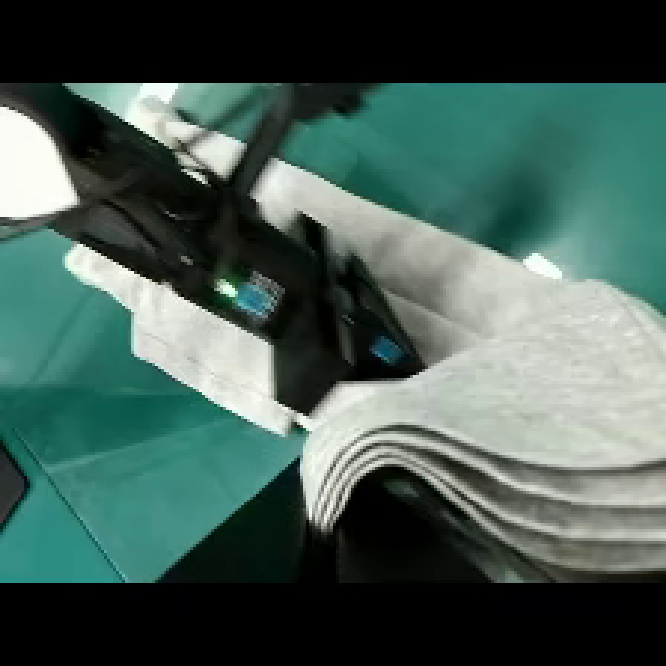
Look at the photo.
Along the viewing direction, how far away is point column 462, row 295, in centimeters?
41.6 centimeters, roughly.
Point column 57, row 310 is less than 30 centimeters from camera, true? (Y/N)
N
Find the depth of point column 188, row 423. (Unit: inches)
Point column 188, row 423 sits about 20.6 inches away.
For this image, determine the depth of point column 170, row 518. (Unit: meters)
It's roughly 0.528 meters from the lens.
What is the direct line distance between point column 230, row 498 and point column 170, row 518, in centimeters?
About 6.0 centimeters.
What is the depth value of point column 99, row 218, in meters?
0.341 meters or so.
